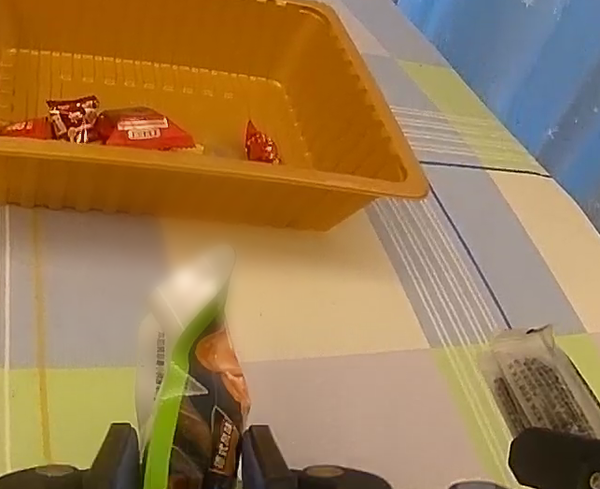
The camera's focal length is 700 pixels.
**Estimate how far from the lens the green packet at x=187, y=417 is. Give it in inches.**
Around 5.2 inches.

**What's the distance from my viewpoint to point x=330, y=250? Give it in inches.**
16.9 inches, roughly.

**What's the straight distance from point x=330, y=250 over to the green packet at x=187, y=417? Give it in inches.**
My estimate is 11.9 inches.

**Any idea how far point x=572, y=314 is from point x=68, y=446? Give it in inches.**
The distance is about 14.1 inches.

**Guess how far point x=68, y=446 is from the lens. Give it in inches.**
10.7 inches or so.

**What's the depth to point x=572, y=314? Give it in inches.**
Roughly 18.7 inches from the viewpoint.

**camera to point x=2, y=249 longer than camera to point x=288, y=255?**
No

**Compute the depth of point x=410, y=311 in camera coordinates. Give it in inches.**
The depth is 16.3 inches.

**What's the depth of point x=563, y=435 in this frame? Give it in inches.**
Estimated at 7.9 inches.

